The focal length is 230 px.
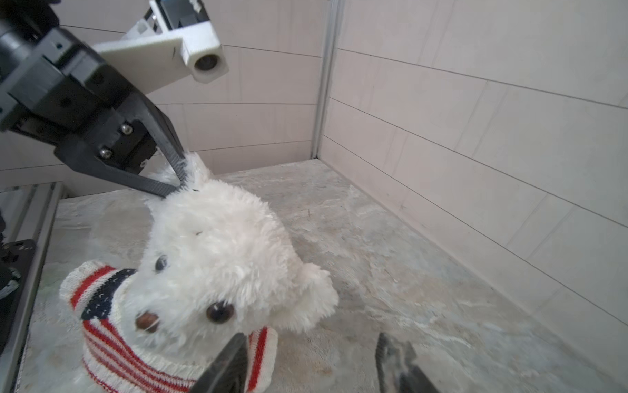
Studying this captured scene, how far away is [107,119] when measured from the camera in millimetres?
160

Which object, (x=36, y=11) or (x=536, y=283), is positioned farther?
(x=536, y=283)

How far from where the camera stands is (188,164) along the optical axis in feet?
0.579

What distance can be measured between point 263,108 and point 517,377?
2.647ft

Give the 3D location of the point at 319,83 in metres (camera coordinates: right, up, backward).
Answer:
(0.014, 0.355, -0.818)

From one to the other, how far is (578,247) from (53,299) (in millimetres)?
835

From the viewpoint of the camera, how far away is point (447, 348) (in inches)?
14.17

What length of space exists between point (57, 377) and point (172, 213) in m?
0.310

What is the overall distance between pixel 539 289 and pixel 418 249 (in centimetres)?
21.5

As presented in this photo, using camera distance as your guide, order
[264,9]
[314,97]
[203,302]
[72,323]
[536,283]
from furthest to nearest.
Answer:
[314,97]
[264,9]
[536,283]
[72,323]
[203,302]

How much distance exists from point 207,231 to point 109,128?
0.102m

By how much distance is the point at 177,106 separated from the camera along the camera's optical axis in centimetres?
62.3

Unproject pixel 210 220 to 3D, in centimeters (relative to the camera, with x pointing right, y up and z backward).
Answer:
(-6.5, -1.5, -14.2)

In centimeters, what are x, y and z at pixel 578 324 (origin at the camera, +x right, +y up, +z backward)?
(45.8, -20.7, -40.4)

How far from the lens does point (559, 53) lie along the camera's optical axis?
1.272 ft

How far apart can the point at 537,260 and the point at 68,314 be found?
0.782 metres

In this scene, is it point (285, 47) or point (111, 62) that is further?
point (285, 47)

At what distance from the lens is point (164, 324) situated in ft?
0.385

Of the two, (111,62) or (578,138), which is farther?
(578,138)

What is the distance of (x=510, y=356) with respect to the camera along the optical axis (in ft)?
1.198

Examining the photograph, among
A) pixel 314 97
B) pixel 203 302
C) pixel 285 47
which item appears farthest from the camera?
pixel 314 97

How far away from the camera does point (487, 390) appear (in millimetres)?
318

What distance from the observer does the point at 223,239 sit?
0.135 metres
